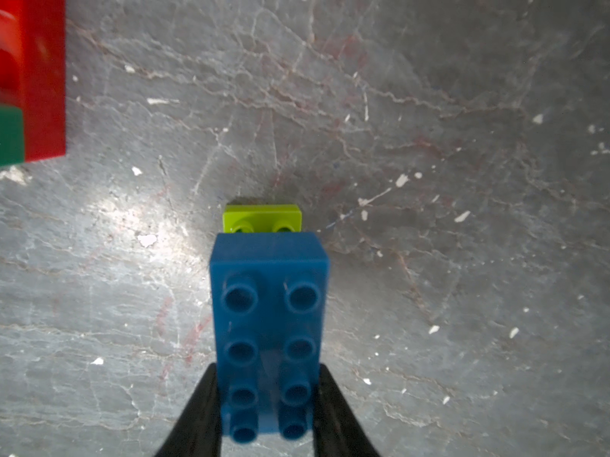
The camera sees the blue brick at pixel column 269, row 277 at a depth of 0.067 m.
The camera sees the spot at column 336, row 64 at a depth of 0.097 m.
The camera sees the spot at column 36, row 43 at a depth of 0.065 m.
